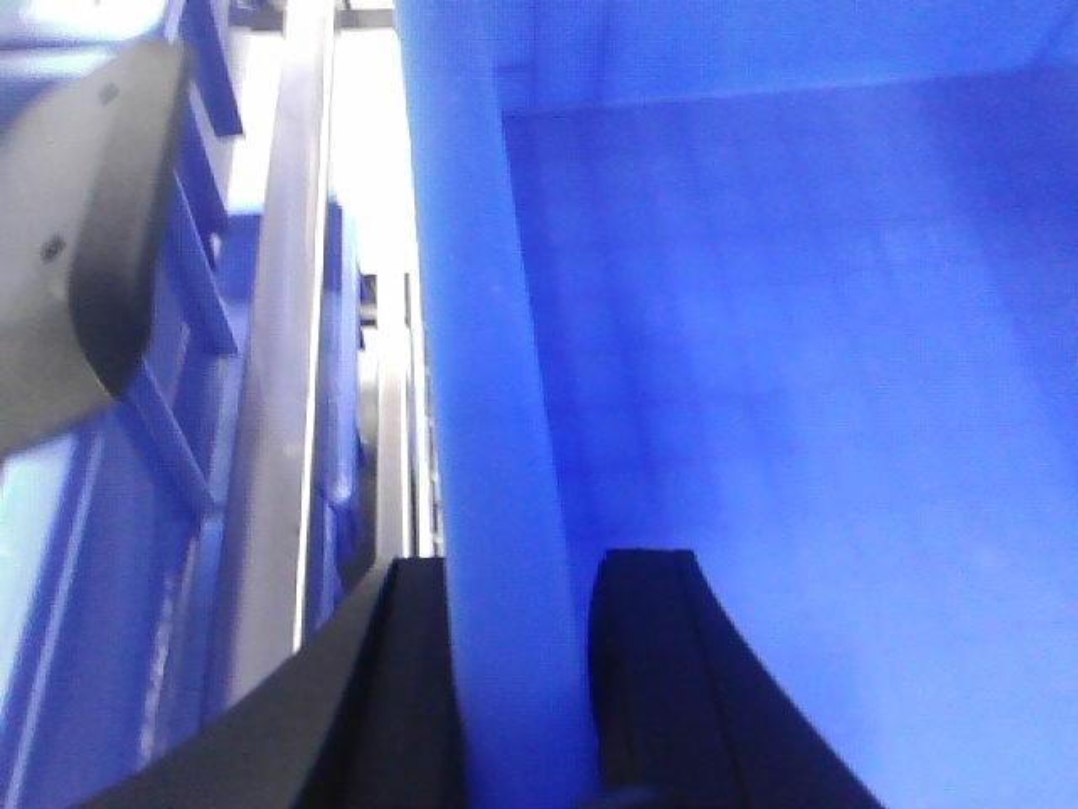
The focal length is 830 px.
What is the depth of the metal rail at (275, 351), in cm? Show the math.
Physical size ≈ 3.5 cm
Opposite edges: (250, 350), (319, 354)
Size in pixels = sqrt((319 - 250)^2 + (354 - 350)^2) = 69 px
Distance from the camera = focal length * physical size / size in pixels = 830 * 3.5 / 69 = 42.1 cm
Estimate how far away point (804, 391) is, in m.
0.28
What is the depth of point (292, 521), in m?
0.36
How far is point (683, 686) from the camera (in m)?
0.08
